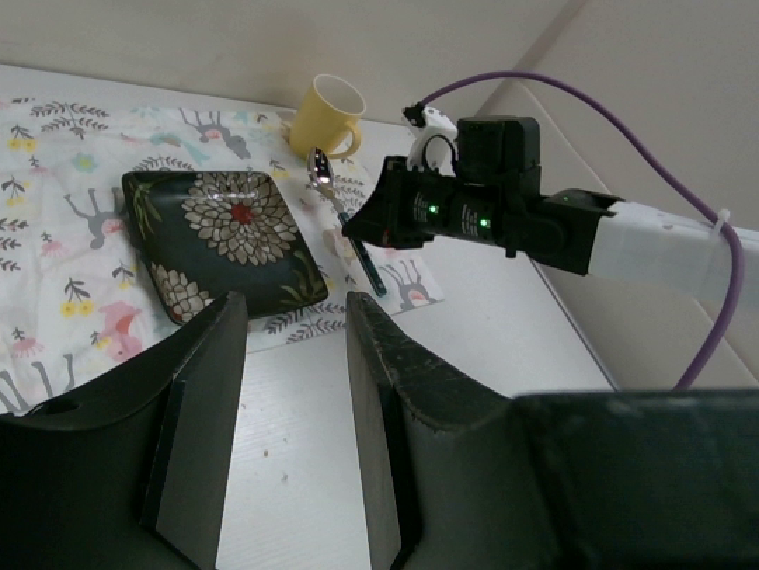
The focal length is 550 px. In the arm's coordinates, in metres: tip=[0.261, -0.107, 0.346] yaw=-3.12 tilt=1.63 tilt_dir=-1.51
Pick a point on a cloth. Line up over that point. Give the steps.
Cloth: pixel (52, 299)
Spot straight below the gripper: (82, 569)
Offset right in the image ≈ -0.081 m
Offset up in the image ≈ 0.199 m
Image right, in the arm's axes = (cos(yaw), sin(yaw)) = (cos(-3.12), sin(-3.12)) = (-1.000, -0.022)
Image up, in the arm's axes = (-sin(yaw), cos(yaw)) = (0.022, -1.000)
Move = offset right * image right + offset up * image up = -0.081 * (-1.000, -0.022) + 0.199 * (0.022, -1.000) = (0.085, -0.197) m
New position = tip + move = (0.261, -0.107) + (0.085, -0.197) = (0.346, -0.304) m
Length of the move = sqrt(0.085^2 + (-0.197)^2) = 0.215 m
Lined up to begin with (within 0.02 m)? 0.215 >= 0.02, so no
